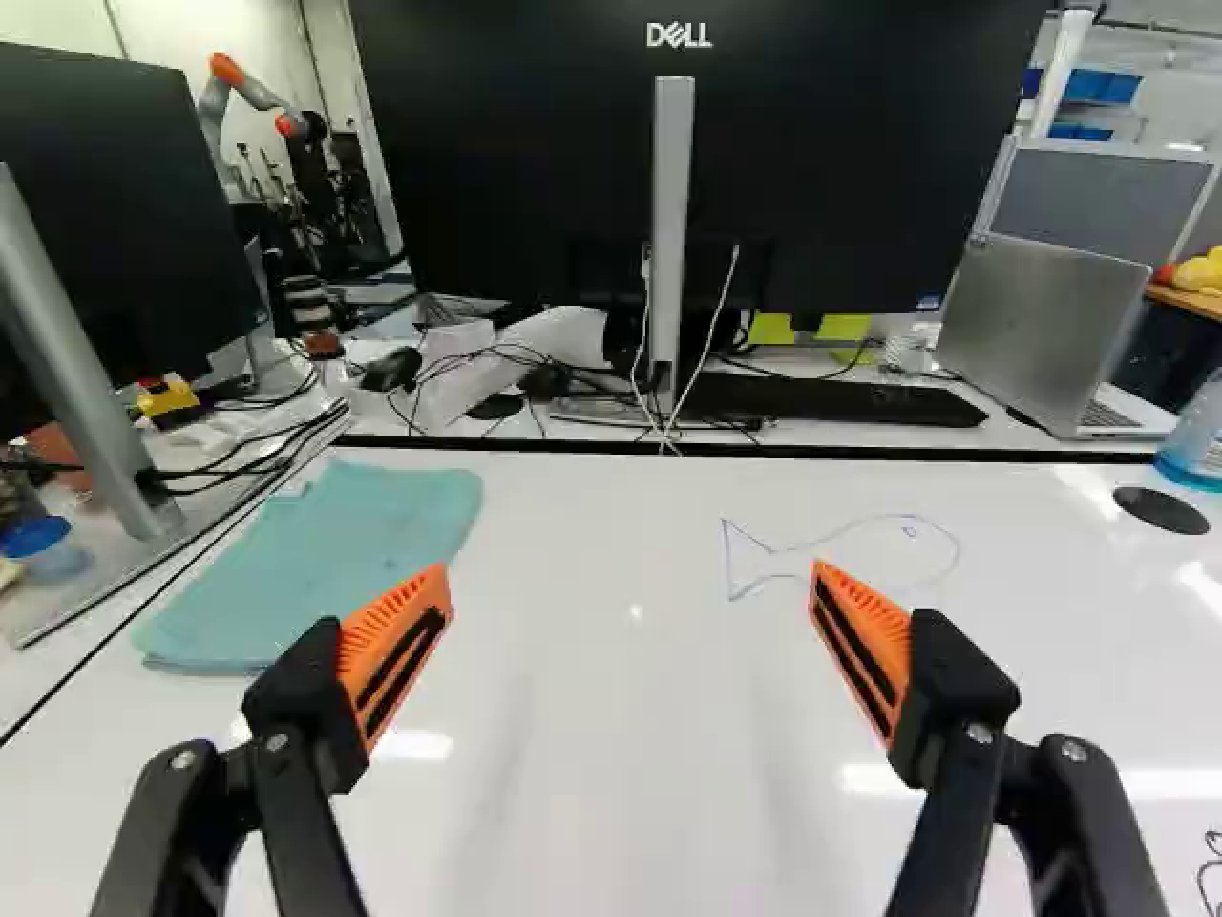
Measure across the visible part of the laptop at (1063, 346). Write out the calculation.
Actual size: about 23.4 cm
Edges: (1047, 429), (1082, 251)
Size in pixels = sqrt((1082 - 1047)^2 + (429 - 251)^2) = 181 px
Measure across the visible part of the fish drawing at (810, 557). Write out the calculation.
Actual size: about 23.3 cm
Edges: (724, 558), (959, 556)
Size in pixels = sqrt((959 - 724)^2 + (558 - 556)^2) = 235 px
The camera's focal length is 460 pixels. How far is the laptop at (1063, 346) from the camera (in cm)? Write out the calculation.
Distance = focal length * actual size / size in pixels = 460 * 23.4 / 181 = 59.5 cm
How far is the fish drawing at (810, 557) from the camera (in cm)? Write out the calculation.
Distance = focal length * actual size / size in pixels = 460 * 23.3 / 235 = 45.6 cm
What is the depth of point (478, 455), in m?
0.593
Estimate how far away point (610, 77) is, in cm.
51.4
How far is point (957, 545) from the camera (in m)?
0.461
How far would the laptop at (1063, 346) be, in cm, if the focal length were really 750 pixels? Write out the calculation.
Distance = focal length * actual size / size in pixels = 750 * 23.4 / 181 = 97.0 cm
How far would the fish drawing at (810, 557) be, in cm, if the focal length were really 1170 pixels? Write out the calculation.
Distance = focal length * actual size / size in pixels = 1170 * 23.3 / 235 = 116.0 cm
